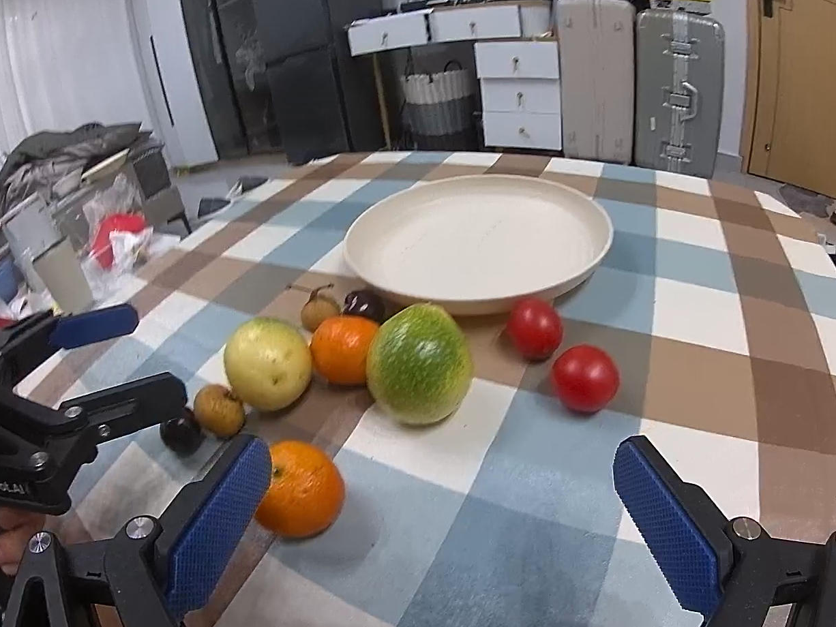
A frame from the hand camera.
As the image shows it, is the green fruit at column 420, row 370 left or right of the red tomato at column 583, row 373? left
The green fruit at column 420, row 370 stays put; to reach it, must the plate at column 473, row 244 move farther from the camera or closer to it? closer
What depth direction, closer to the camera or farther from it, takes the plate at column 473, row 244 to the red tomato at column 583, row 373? closer
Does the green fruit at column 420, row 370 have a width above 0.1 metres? nope
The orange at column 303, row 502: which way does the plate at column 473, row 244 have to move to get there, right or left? left
